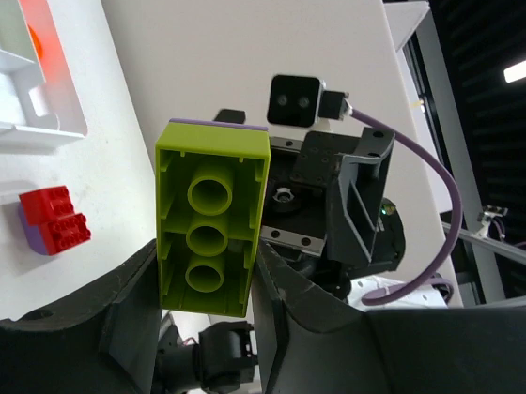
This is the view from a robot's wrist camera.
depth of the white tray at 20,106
40 cm

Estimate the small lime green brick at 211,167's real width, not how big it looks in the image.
3 cm

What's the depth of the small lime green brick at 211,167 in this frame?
11 cm

